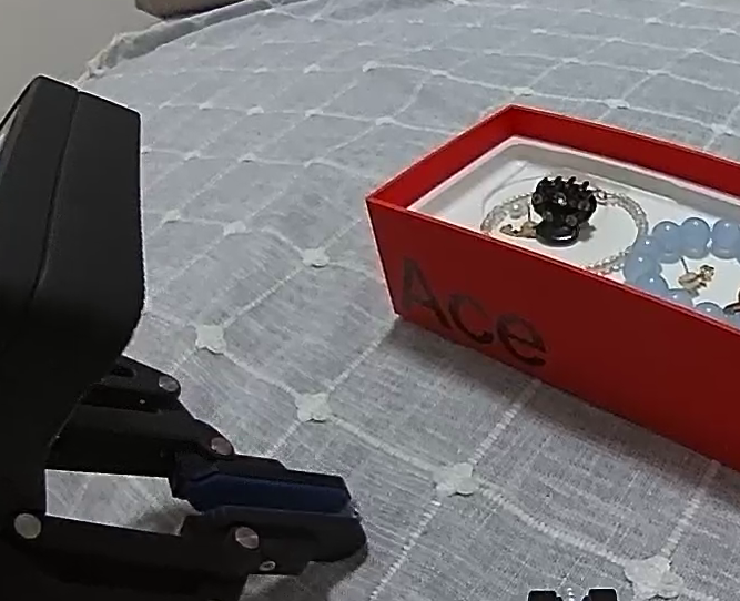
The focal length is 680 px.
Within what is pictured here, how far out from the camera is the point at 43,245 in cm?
8.8

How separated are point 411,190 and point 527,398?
9.6 cm

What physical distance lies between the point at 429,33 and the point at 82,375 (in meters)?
0.585

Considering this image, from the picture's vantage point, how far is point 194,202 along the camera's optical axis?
43.9 cm

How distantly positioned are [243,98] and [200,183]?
0.156 metres

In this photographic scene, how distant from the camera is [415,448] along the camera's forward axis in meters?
0.234

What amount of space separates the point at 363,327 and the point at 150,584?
161 millimetres

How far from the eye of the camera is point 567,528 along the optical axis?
19.3 centimetres

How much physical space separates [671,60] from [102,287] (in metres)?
0.492

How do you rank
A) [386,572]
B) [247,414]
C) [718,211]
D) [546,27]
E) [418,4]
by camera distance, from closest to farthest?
[386,572], [718,211], [247,414], [546,27], [418,4]

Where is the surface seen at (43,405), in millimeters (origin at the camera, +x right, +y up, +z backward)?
(-51, -13, -96)

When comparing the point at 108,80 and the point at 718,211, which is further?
the point at 108,80

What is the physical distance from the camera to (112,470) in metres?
0.192

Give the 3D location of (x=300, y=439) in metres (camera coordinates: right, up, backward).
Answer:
(-0.027, -0.050, -0.253)

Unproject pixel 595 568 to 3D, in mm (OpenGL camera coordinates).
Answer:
(63, -77, -179)

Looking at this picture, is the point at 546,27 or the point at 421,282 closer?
the point at 421,282

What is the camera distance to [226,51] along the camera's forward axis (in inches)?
28.45

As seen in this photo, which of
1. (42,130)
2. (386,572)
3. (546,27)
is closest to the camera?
(42,130)

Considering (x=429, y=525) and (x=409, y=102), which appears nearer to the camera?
(x=429, y=525)

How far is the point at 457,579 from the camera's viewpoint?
0.190 meters

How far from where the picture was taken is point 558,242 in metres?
0.246

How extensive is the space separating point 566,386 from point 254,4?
758mm

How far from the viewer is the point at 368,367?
0.273 metres
